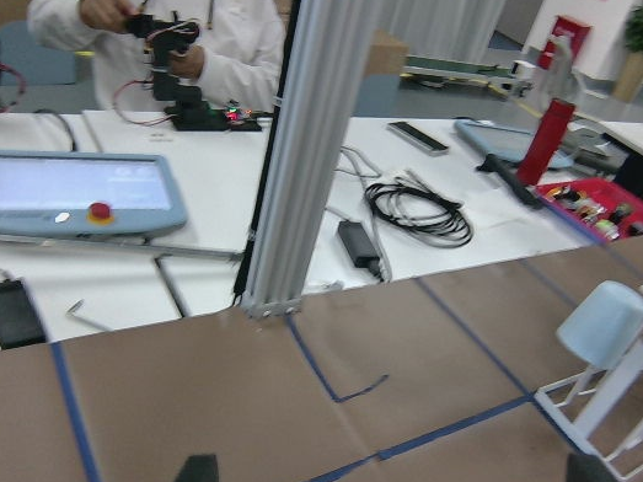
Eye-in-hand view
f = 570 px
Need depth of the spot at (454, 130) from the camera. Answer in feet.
around 5 feet

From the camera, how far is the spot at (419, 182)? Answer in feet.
around 4 feet

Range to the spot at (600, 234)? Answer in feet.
around 4 feet

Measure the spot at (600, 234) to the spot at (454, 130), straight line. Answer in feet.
around 2 feet

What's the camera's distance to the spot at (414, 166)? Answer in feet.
around 4 feet

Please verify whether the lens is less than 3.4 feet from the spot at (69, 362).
yes

